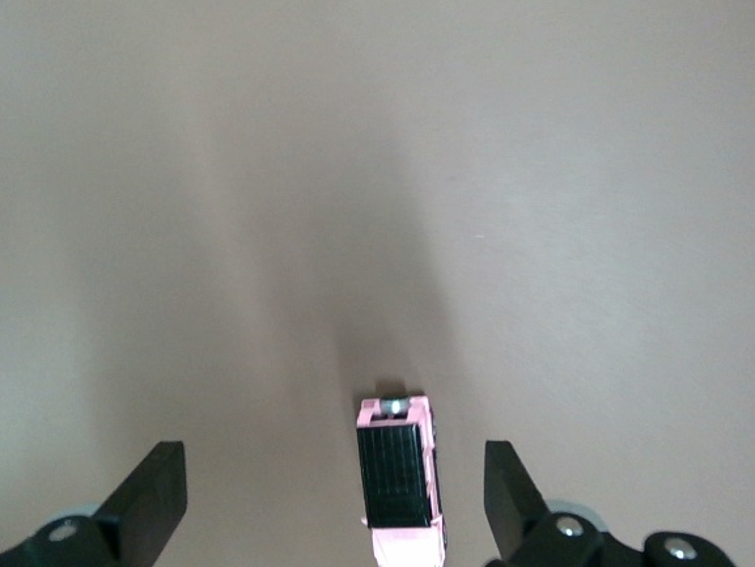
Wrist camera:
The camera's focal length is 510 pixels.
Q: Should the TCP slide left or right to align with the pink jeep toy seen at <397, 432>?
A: Right
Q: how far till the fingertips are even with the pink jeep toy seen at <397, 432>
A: Approx. 152 millimeters
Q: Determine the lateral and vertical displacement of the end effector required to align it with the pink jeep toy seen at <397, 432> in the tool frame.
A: Right: 29 millimeters, down: 62 millimeters
